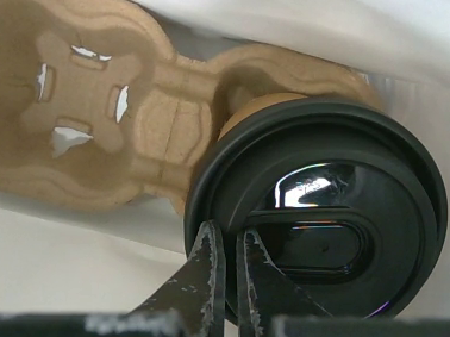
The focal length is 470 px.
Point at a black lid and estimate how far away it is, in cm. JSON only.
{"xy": [342, 193], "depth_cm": 14.2}
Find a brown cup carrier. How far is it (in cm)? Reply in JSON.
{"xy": [56, 58], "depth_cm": 25.9}
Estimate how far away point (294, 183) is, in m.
0.14
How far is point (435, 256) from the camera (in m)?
0.15
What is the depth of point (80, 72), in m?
0.26
